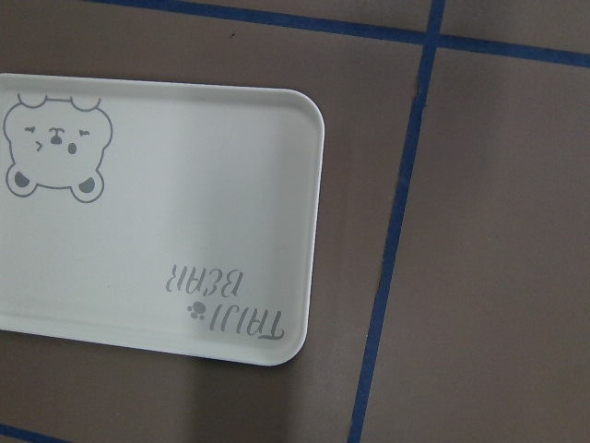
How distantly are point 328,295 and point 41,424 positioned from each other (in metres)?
0.29

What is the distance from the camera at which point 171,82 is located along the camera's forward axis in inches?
13.95

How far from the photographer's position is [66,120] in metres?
0.37

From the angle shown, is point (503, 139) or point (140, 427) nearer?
point (503, 139)

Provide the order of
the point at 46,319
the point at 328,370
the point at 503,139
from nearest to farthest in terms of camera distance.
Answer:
the point at 503,139, the point at 328,370, the point at 46,319

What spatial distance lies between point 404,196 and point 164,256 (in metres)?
0.20

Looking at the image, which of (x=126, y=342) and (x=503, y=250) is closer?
(x=503, y=250)

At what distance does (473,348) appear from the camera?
336 millimetres

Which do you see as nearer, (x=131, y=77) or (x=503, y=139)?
(x=503, y=139)

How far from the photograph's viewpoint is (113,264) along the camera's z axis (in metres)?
0.37

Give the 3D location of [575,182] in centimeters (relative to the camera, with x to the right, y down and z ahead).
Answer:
(21.2, -2.9, 32.3)

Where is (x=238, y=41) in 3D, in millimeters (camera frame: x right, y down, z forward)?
(-47, -146, 349)

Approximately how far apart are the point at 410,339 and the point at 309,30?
0.852 ft

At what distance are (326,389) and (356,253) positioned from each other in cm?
11.5

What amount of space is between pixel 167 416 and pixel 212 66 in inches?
11.78

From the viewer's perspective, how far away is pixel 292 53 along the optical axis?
1.128 ft

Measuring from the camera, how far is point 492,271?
0.33 meters

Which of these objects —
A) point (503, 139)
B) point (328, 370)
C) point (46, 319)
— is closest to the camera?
point (503, 139)

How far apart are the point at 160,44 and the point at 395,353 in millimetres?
319

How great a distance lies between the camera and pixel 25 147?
1.223 ft

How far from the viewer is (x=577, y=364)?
1.074ft

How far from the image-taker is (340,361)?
34.8 cm

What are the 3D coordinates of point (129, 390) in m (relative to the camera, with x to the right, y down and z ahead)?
(-0.145, 0.148, 0.370)
